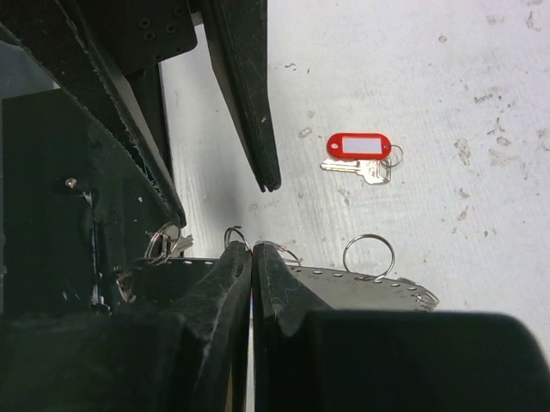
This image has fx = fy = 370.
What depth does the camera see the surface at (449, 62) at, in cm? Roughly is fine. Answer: Looks like 31 centimeters.
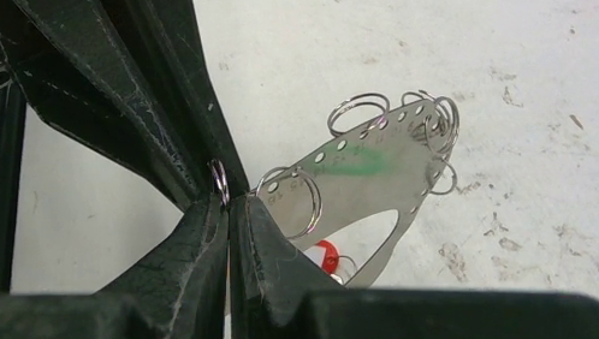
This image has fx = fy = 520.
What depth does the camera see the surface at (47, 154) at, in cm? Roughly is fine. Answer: Looks like 31 centimeters.
